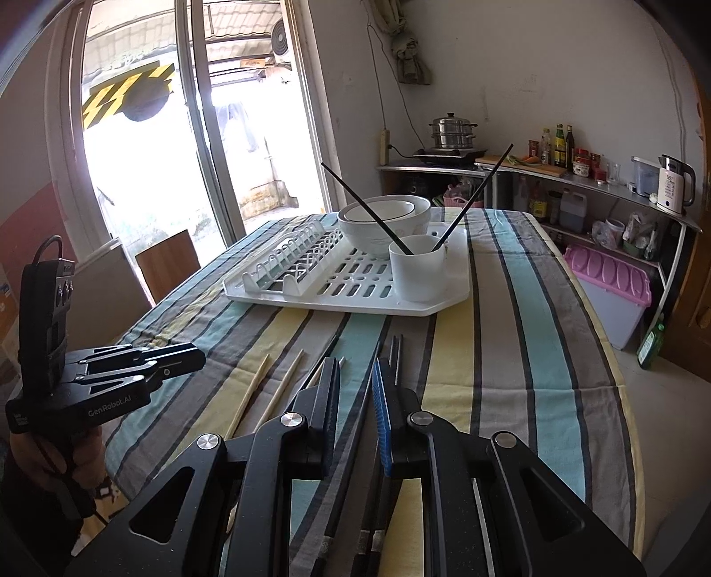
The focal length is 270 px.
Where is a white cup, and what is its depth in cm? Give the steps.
Location: (421, 273)
Opposite edges: (392, 272), (445, 265)
Span in the image = sqrt((445 - 392)**2 + (272 - 265)**2) = 53 px
Real span ~ 6.2 cm
Depth = focal length * real span / span in the image = 270 * 6.2 / 53 = 31.6 cm
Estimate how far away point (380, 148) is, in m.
1.518
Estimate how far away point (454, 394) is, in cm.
22.0
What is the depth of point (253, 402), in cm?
24.7
